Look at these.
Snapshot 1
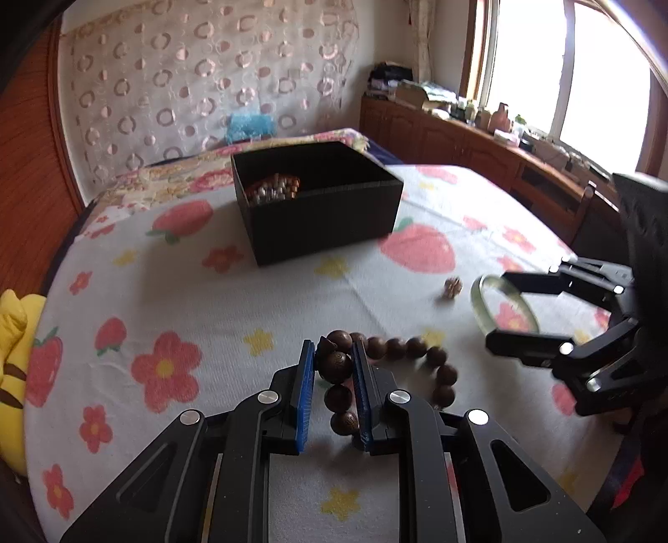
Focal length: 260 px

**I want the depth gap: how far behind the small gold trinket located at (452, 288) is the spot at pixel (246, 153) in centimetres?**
Approx. 4.8 cm.

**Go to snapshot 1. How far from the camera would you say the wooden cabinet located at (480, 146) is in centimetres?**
Approx. 108.6 cm.

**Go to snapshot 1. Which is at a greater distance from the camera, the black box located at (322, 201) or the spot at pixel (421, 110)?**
The spot at pixel (421, 110).

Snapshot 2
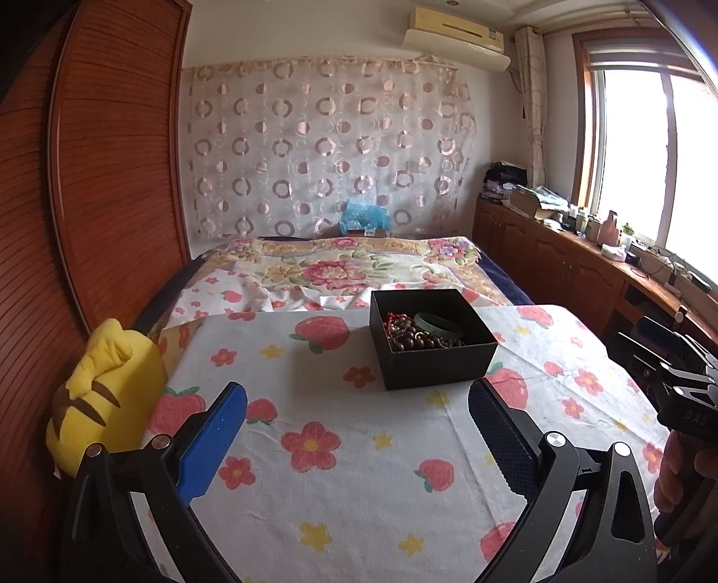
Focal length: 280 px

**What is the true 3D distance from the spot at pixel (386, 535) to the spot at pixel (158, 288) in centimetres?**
Approx. 113.1 cm.

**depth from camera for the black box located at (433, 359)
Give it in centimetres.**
Approx. 27.3 cm.

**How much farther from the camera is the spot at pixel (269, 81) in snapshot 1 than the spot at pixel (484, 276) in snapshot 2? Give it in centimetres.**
24.0 cm.

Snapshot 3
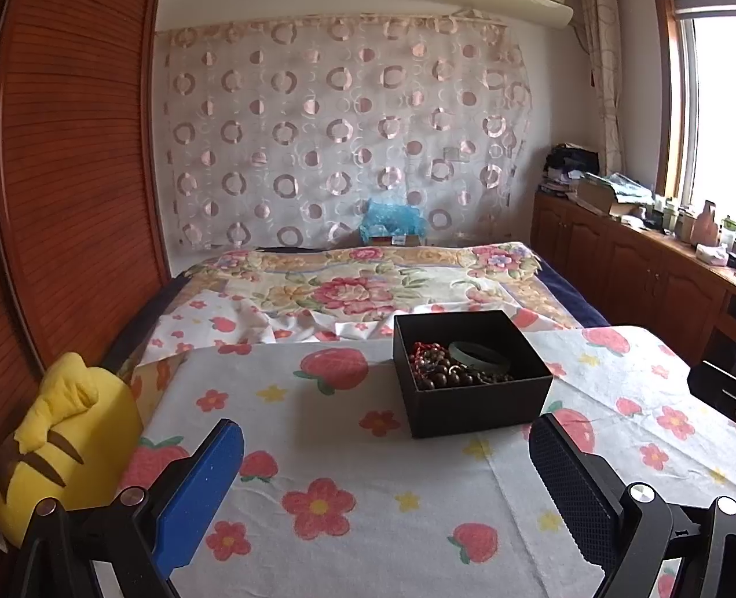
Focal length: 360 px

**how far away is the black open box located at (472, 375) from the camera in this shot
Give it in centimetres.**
Approx. 32.3 cm.

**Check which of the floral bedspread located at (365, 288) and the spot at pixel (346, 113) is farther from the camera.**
The spot at pixel (346, 113).

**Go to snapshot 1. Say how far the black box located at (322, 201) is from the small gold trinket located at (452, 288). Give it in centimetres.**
Approx. 11.8 cm.

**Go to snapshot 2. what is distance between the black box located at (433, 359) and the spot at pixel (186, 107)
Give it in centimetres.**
Approx. 237.0 cm.

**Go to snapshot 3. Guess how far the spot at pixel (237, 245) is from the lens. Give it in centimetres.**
Approx. 213.1 cm.

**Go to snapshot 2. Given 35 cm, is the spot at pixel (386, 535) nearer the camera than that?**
Yes.

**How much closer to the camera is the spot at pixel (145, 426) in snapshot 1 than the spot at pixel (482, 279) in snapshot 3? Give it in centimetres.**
119.7 cm.

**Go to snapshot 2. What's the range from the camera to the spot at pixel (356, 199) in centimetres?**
Approx. 203.8 cm.

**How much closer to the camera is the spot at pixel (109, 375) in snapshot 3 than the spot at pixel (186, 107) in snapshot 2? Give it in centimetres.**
87.8 cm.

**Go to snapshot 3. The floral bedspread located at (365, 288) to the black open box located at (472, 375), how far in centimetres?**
Approx. 92.6 cm.

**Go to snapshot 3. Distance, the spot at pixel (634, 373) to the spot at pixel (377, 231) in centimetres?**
Approx. 179.7 cm.

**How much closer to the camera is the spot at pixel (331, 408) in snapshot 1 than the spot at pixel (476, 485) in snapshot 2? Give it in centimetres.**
8.1 cm.

